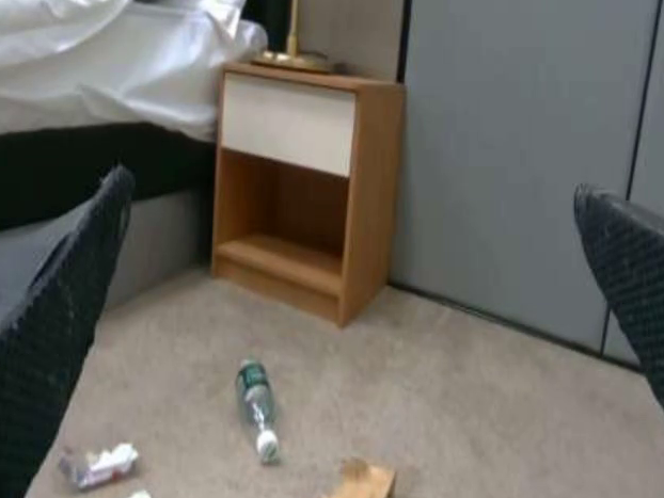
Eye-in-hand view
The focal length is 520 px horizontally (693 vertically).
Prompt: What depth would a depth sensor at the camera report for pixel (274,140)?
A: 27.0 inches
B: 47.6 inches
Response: B

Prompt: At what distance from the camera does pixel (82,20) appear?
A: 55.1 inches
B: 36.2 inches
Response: B

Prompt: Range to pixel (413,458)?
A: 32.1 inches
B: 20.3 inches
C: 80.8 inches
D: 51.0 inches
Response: A

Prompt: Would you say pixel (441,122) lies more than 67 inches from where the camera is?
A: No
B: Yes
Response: A

